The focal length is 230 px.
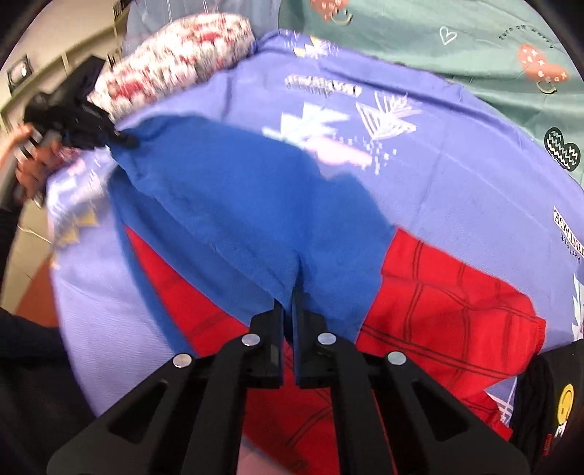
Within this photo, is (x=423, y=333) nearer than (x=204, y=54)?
Yes

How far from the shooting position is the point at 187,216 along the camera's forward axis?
18.5 centimetres

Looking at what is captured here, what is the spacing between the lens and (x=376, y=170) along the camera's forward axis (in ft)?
0.842

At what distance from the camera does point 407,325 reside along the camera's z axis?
12.5cm

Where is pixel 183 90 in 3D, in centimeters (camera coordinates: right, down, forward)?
(-29.6, -41.3, 47.4)

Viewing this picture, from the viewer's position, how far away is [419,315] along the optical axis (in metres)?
0.127

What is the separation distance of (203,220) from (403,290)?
167 mm

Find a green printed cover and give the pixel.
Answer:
(456, 44)

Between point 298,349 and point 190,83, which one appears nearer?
point 298,349

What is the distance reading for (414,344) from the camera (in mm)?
117

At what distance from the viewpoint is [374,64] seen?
407 millimetres

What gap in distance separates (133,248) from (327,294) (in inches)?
7.50

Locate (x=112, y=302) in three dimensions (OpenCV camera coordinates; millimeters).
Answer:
(-171, 62, 162)

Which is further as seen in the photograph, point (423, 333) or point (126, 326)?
point (126, 326)

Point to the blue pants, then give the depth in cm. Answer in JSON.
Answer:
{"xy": [237, 205], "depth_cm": 18.9}

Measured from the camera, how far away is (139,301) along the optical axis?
0.166 meters

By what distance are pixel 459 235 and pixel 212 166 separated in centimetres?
27.6

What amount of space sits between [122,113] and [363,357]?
64.5 centimetres

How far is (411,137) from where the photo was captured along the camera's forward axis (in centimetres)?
28.3
